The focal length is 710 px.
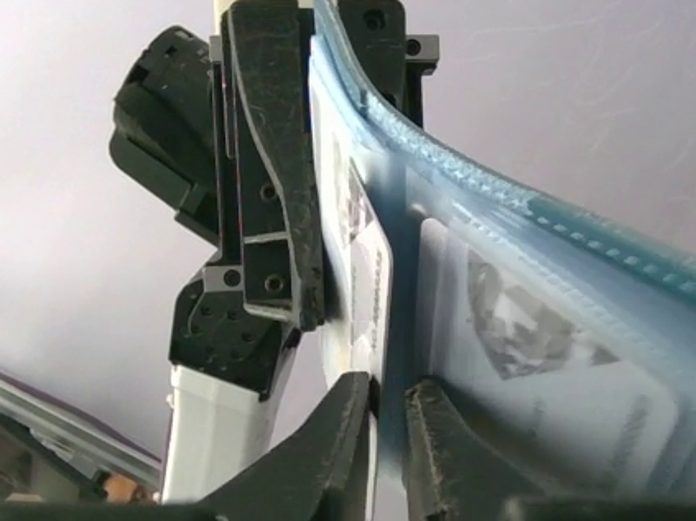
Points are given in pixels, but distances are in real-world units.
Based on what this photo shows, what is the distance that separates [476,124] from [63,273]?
0.444m

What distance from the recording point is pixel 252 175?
9.25 inches

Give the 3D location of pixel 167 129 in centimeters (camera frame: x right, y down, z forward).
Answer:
(-7.7, -5.6, 31.8)

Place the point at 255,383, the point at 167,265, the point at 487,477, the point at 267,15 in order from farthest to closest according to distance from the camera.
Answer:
1. the point at 167,265
2. the point at 255,383
3. the point at 267,15
4. the point at 487,477

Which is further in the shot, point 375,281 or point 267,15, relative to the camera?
point 267,15

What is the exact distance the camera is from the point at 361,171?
0.136m

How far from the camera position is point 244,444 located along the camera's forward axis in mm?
387

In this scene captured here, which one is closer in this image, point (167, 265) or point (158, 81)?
point (158, 81)

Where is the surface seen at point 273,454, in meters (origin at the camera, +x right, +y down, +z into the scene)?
(-0.010, 0.027, 0.098)

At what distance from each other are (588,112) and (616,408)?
2.045ft

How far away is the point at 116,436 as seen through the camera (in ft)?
2.559

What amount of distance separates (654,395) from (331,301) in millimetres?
100

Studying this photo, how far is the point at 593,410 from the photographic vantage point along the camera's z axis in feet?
0.321

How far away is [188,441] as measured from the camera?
0.392 meters

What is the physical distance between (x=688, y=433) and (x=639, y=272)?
0.071 ft

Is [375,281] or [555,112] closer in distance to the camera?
[375,281]

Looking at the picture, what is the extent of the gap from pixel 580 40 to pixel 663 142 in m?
0.125

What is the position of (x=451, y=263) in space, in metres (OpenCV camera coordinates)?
(0.018, 0.001, 0.119)

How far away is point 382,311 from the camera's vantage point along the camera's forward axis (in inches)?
5.25

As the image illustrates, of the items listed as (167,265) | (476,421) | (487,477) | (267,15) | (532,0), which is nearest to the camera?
(487,477)

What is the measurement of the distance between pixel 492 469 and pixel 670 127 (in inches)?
25.83

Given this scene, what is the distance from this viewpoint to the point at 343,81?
15.1 centimetres

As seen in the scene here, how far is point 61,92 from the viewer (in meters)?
0.711
